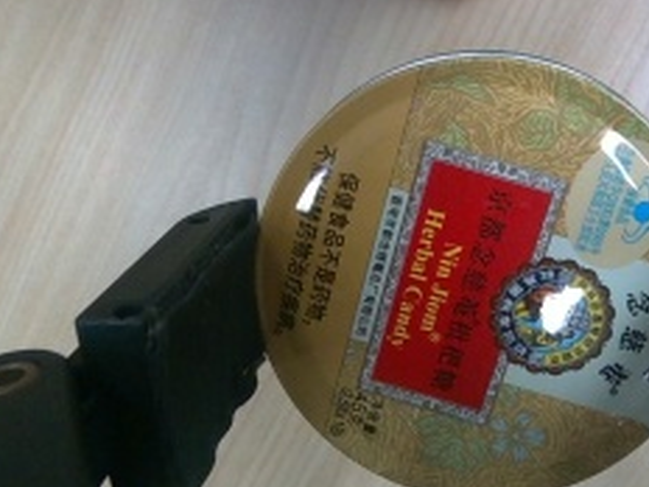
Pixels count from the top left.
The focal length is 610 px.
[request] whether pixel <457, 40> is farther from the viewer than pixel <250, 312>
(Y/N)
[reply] Y.
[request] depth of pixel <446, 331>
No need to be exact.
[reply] It's 9 centimetres away.
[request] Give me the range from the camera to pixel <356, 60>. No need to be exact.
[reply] I'd estimate 22 centimetres.
